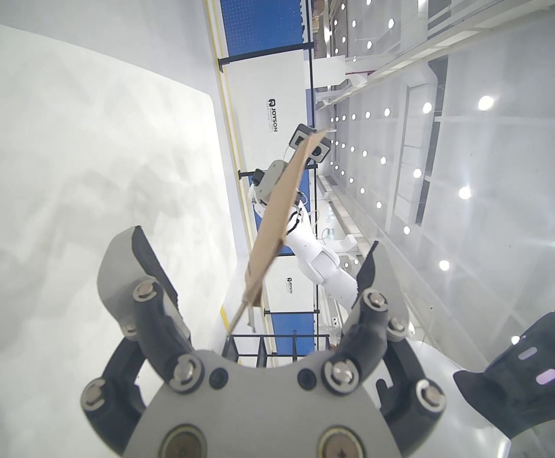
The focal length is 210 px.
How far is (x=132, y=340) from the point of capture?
0.073 m

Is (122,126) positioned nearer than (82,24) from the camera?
Yes

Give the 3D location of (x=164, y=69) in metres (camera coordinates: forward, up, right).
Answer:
(1.396, 1.149, -0.712)

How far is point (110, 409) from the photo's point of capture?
55 millimetres

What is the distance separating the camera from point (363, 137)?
590.4cm

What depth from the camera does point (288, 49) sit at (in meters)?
2.361

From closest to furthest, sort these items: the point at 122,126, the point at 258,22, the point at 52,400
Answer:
the point at 52,400
the point at 122,126
the point at 258,22

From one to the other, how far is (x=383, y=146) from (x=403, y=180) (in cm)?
110.5

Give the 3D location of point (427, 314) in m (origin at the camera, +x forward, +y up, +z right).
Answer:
(4.146, -1.705, 3.385)

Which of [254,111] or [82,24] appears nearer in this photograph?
[82,24]

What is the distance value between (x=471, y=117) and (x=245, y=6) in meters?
3.678

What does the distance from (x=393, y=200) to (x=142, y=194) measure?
578.4 centimetres

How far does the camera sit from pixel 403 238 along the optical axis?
189.07 inches

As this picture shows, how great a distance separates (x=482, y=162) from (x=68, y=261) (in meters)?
4.611

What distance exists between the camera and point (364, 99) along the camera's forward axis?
5.638 m

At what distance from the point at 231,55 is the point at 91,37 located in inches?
84.66

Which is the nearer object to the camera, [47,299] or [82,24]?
[47,299]

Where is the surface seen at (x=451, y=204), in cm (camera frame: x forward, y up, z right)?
(355.2, 50.4, 333.1)

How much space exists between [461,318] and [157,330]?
512.9cm

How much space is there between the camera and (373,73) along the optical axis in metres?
4.576

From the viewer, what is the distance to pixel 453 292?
359.5 centimetres

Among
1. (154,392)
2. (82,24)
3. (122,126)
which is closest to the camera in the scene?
(122,126)

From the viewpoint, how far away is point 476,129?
296.8 cm
